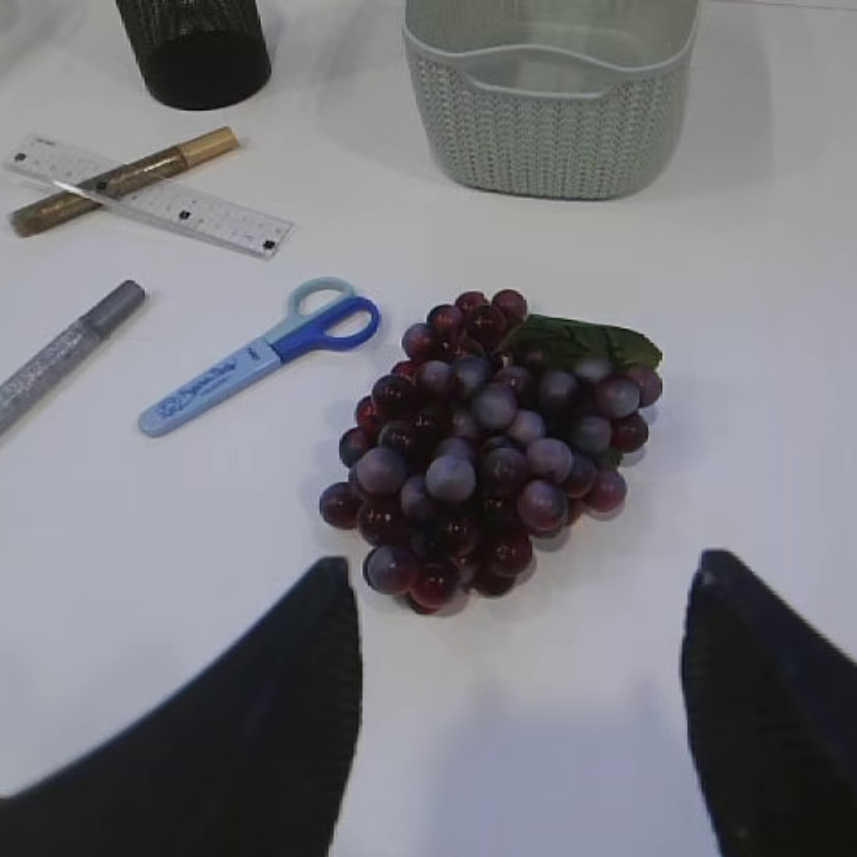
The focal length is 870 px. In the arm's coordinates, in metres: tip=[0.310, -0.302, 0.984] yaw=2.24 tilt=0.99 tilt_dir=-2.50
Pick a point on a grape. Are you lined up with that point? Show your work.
Grape: pixel (488, 447)
Where the gripper would land if it went straight down: (485, 806)
Error right in the picture ~ -0.001 m
Error up in the picture ~ 0.120 m
Picture right, in the arm's axes = (cos(yaw), sin(yaw)) = (cos(2.24), sin(2.24)) = (-0.620, 0.784)
Picture up, in the arm's axes = (-sin(yaw), cos(yaw)) = (-0.784, -0.620)
Move = error right * picture right + error up * picture up = -0.001 * (-0.620, 0.784) + 0.120 * (-0.784, -0.620) = (-0.093, -0.075) m
Goal = tip + move = (0.310, -0.302) + (-0.093, -0.075) = (0.217, -0.377) m
Length of the move = sqrt((-0.093)**2 + (-0.075)**2) = 0.119 m
Lined up (within 0.02 m)? 0.119 >= 0.02, so no
